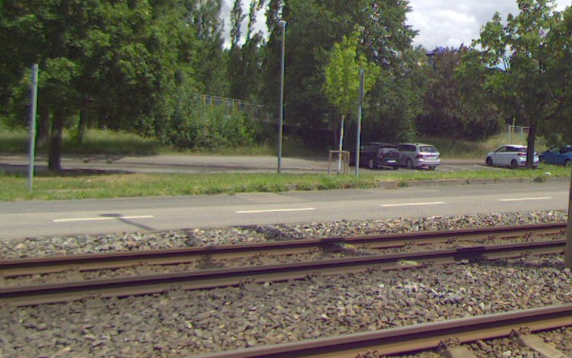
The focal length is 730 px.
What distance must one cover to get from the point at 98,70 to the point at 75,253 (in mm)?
17087

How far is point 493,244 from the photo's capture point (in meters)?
8.01

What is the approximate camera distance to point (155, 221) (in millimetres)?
11252

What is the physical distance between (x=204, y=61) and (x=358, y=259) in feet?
182

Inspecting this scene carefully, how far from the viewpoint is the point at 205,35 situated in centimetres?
6640

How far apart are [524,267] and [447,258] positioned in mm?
862

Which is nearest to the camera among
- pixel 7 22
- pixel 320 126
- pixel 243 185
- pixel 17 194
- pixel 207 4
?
pixel 17 194

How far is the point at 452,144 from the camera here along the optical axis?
2018 inches

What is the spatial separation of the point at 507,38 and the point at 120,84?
1725 cm

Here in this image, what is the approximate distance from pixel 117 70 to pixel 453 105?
28.8 m

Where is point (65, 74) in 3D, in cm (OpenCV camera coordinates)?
(-659, -312, 2391)

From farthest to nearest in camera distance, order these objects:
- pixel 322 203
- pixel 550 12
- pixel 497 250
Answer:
pixel 550 12 → pixel 322 203 → pixel 497 250

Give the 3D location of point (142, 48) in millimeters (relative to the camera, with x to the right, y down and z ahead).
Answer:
(-4462, -4051, 24502)

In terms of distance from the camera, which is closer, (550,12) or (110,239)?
(110,239)

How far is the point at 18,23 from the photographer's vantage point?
23.2m

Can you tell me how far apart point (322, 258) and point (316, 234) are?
1.70 m

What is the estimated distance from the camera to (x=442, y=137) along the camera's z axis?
52.3 meters

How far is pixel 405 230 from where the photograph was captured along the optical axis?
9242mm

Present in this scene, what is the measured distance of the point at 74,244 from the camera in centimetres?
859

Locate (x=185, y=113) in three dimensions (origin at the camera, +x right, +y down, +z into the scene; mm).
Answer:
(-5626, -3686, 44118)

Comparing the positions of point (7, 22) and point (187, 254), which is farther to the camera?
point (7, 22)

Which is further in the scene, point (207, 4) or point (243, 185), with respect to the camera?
point (207, 4)

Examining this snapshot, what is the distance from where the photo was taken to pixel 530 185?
1836 cm
